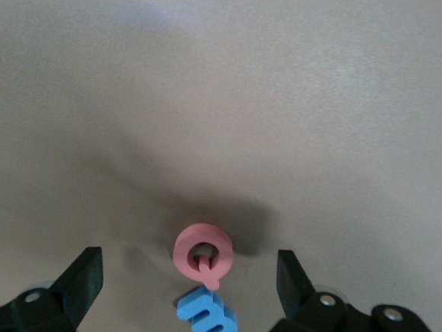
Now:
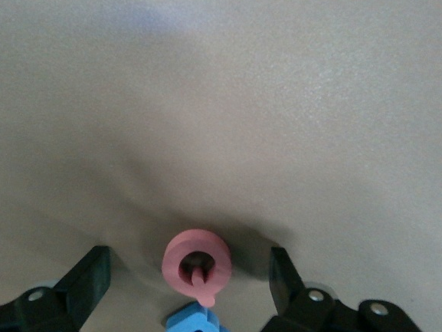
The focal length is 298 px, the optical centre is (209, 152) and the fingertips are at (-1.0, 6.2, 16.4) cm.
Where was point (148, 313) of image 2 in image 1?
[160, 296]
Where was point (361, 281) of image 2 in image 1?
[360, 267]
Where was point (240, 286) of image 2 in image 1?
[241, 271]
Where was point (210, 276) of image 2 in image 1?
[215, 263]
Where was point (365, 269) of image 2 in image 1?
[364, 256]
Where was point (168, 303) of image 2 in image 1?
[177, 286]
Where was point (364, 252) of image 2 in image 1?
[364, 240]
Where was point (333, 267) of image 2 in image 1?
[333, 253]
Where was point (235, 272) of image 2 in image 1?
[237, 259]
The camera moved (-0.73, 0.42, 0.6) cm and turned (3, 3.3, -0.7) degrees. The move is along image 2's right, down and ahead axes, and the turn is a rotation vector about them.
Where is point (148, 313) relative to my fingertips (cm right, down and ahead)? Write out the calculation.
Same point in image 1: (160, 296)
Lens distortion: small
With the camera's turn undone = (160, 296) rotated by (-3, -3.3, 0.7) degrees = (139, 317)
Shift in x = 139 − 148 = -9 px, too small to triangulate
Estimated depth ≈ 15.2 cm
Right of the camera = (x − centre x) × depth ÷ focal length = (148 − 209) × 15.2 ÷ 298 = -3.1 cm
Down from the camera = (y − centre y) × depth ÷ focal length = (313 − 152) × 15.2 ÷ 298 = 8.2 cm
Offset = (right, down, depth) − fingertips = (-3.1, 8.2, 15.2) − (-1.0, 6.2, 16.4) = (-2.1, 2.0, -1.2) cm
Would closing now pinch that exact spot? no
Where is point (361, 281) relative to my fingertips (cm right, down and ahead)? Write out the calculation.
Same point in image 1: (360, 267)
Lens distortion: small
With the camera's turn undone = (360, 267) rotated by (-3, -3.3, 0.7) degrees = (341, 284)
Shift in x = 341 − 361 = -20 px
Pixels from centre = 341 − 209 = 132 px
Depth = (focal length × move right − pixels from centre × move ahead) ÷ shift = (298 × (-0.73) − 132 × 0.6) ÷ (-20) = (-217.54 − 79.2) ÷ (-20) = -296.74 ÷ (-20) = 14.8 cm
Right of the camera ≈ 7.7 cm
Down from the camera ≈ 6.5 cm
Offset = (right, down, depth) − fingertips = (7.7, 6.5, 14.8) − (-1.0, 6.2, 16.4) = (8.7, 0.3, -1.6) cm
Would closing now pinch that exact spot? no
